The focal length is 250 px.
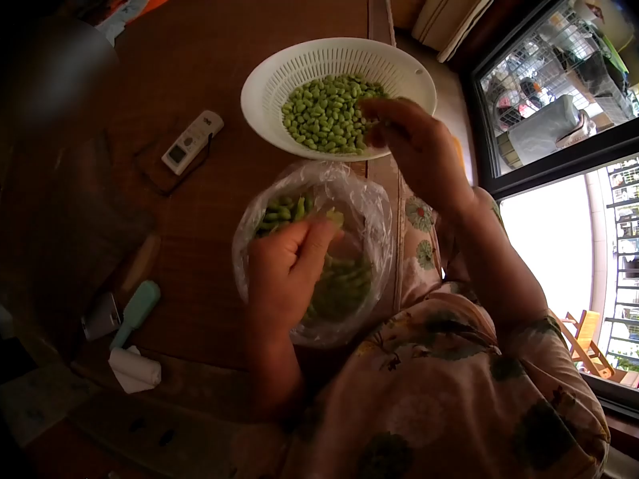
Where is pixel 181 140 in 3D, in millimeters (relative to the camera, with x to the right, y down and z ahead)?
(-248, -179, 362)

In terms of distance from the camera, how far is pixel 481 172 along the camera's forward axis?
0.966m

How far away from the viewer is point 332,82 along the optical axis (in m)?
0.371

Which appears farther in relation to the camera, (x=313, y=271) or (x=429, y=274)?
(x=429, y=274)

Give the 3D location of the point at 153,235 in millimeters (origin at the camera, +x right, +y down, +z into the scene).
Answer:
(-283, -12, 348)

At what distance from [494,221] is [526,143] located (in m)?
1.202

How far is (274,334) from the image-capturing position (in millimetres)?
205

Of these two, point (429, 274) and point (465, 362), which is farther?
point (429, 274)

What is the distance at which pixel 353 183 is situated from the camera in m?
0.352

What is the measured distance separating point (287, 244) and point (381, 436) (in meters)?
0.201

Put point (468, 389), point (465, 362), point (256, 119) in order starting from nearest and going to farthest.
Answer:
point (468, 389)
point (465, 362)
point (256, 119)

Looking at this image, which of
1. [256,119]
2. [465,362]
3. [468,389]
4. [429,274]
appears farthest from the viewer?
[429,274]

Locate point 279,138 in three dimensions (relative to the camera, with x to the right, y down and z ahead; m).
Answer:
(-0.054, -0.132, 0.297)

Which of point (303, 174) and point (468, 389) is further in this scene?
point (303, 174)

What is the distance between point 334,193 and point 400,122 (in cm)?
18.1

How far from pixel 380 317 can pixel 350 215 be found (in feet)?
0.528

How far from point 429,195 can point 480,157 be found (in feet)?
3.594

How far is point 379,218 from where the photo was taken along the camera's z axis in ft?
1.165

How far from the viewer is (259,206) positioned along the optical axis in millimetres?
302

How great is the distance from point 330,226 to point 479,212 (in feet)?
0.468

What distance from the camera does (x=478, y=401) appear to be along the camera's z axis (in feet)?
0.487

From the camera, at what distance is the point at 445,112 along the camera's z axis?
941 millimetres

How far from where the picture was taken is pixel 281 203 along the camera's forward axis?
36.1 centimetres
